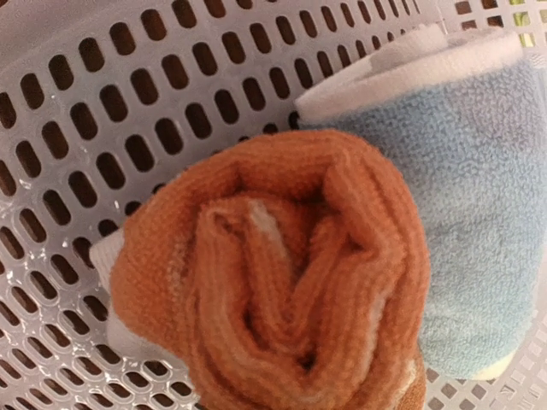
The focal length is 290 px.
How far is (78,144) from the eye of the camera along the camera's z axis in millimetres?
62

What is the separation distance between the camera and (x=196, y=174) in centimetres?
5.9

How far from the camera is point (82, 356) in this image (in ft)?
0.242

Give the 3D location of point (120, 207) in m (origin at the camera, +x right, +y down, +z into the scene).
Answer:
(-0.044, -0.002, 0.072)

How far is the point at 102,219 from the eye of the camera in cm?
7.0

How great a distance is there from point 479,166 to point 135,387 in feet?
0.425

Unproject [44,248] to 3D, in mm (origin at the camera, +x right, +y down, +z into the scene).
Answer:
(-67, 10, 62)

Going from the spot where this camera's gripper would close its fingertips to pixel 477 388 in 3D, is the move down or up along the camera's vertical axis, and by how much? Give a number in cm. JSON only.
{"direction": "down", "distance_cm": 4.0}

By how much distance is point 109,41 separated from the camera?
0.194ft

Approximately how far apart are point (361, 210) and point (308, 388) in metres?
0.036

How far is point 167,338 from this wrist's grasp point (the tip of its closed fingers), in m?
0.052

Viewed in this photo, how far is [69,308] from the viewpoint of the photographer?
2.70 inches

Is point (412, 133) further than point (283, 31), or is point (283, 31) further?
point (283, 31)

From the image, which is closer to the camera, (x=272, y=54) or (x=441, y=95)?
(x=441, y=95)

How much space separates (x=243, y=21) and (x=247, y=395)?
3.90 inches

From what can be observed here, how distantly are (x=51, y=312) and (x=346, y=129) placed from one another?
0.335 feet

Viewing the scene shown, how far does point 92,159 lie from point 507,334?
14.6cm

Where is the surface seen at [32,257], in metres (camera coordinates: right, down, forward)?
(-0.072, 0.013, 0.061)

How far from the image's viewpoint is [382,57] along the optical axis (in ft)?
0.238

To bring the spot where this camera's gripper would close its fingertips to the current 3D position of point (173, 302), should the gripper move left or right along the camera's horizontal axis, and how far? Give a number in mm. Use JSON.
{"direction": "left", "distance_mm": 23}

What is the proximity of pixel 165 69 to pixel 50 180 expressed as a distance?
0.147ft

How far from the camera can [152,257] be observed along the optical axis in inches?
2.10

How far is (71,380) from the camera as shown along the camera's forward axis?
0.072 metres

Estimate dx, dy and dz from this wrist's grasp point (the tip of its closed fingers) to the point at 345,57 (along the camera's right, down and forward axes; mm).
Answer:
(23, -111, 1)
